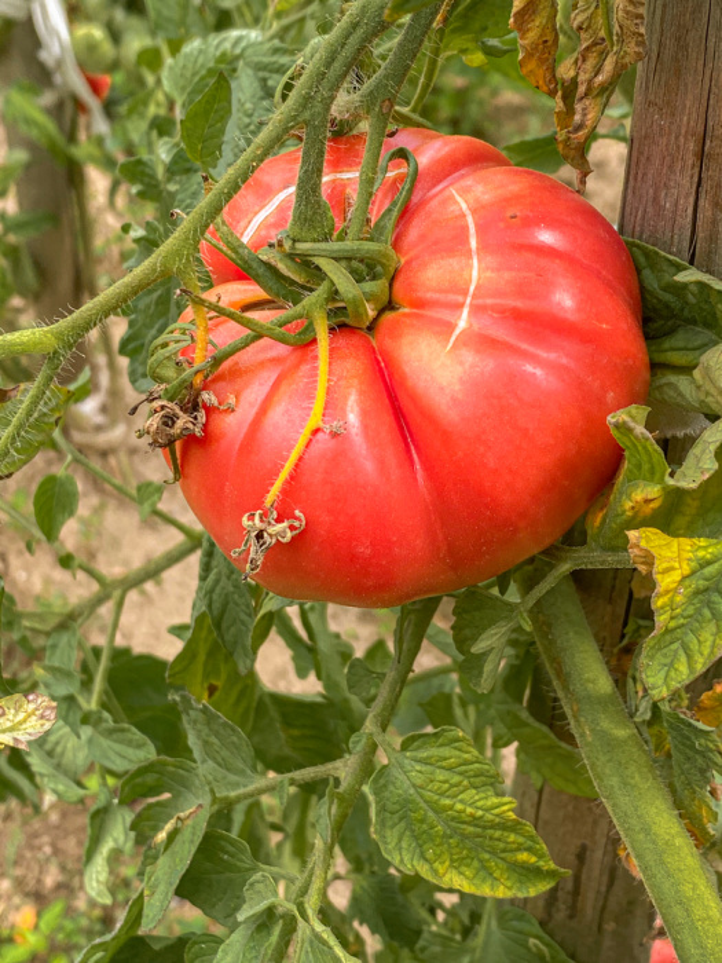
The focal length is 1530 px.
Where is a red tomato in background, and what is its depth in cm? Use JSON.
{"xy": [429, 383], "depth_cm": 33.8}
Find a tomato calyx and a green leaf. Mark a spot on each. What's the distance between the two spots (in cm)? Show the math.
Tomato calyx: pixel (266, 537), depth ~ 33.3 cm
Green leaf: pixel (455, 820), depth ~ 36.7 cm
Difference across the image ~ 8.2 cm
Depth difference = 36.7 - 33.3 = 3.4 cm
Straight-line distance = sqrt(difference across the image**2 + depth difference**2) = sqrt(8.2**2 + 3.4**2) = 8.9 cm
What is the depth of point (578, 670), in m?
0.386
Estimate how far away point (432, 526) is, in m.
0.343
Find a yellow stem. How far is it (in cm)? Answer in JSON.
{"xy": [316, 405], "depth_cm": 33.4}
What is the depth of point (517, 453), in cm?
33.6
